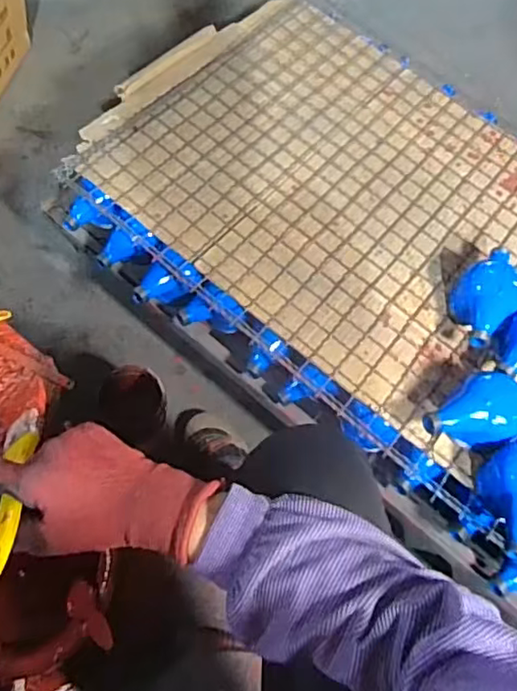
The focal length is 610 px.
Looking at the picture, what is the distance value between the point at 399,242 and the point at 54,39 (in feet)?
3.24

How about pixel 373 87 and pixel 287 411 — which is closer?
pixel 287 411

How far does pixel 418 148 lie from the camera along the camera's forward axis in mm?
1029

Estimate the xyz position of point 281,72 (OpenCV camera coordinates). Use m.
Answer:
(0.041, -0.490, 1.044)

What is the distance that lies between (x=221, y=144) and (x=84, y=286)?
35.9cm

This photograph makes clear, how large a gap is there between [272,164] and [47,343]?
18.81 inches

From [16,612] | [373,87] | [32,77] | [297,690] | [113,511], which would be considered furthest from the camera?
[32,77]

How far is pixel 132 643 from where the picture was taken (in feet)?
2.65

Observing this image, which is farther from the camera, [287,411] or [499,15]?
[499,15]

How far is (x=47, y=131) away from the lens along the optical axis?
4.078ft

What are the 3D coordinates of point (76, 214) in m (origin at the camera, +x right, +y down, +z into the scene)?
(-0.277, -0.200, 0.894)

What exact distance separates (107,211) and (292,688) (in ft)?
2.12

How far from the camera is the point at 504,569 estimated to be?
792 mm

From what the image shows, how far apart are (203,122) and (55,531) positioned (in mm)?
748

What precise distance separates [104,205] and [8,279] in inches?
11.36

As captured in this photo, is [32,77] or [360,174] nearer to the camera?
[360,174]

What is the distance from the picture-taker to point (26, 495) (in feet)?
1.37

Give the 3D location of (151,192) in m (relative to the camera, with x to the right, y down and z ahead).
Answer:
(-0.163, -0.233, 0.897)

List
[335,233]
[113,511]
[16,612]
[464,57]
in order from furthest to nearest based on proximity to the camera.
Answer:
[464,57]
[335,233]
[16,612]
[113,511]

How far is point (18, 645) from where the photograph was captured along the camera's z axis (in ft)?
2.56

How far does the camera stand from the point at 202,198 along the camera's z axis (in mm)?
912

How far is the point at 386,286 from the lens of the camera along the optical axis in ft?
2.95

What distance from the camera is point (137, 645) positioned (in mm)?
807
